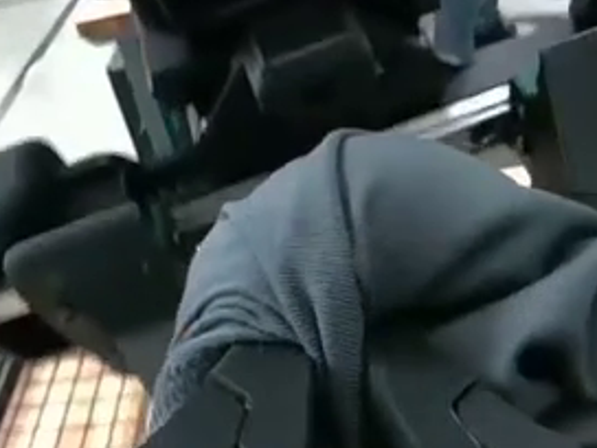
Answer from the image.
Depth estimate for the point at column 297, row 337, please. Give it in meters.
0.087 m

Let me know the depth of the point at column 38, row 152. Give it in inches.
5.8 in

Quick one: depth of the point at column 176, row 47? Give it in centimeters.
15.4 cm

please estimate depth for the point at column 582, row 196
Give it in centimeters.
14.1 cm

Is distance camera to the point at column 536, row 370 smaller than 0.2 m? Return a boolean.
True

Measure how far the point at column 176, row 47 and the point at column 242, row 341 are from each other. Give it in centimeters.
8.8 cm

